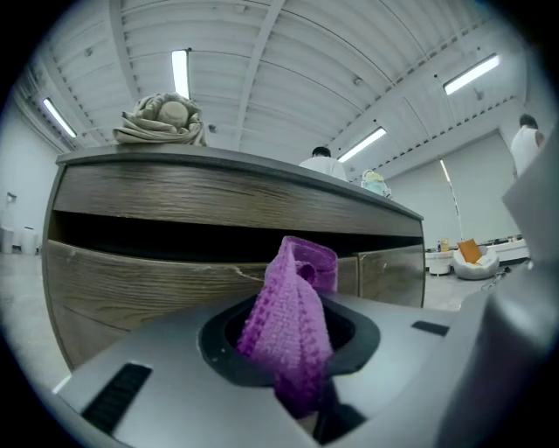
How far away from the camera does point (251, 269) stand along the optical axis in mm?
103

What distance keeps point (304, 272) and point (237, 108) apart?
104.97 inches

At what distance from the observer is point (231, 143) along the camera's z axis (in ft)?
8.375

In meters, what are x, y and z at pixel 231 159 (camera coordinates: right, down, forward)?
(-0.044, -0.055, 0.104)

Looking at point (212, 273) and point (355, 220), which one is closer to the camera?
point (212, 273)

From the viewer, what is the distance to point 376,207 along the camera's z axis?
0.627 feet

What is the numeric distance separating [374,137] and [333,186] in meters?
2.754

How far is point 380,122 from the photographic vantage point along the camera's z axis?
1788mm

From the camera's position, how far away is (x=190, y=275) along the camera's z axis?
83 millimetres

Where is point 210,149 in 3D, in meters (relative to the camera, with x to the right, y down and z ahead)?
(-0.064, -0.065, 0.099)

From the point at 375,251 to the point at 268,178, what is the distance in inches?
7.45

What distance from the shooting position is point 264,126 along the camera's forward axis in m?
2.175

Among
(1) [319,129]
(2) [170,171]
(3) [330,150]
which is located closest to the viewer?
(2) [170,171]

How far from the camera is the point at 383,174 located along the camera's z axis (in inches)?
126.01

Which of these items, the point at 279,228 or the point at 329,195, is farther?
the point at 329,195

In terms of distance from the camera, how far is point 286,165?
125 mm

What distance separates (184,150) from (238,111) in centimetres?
260.8
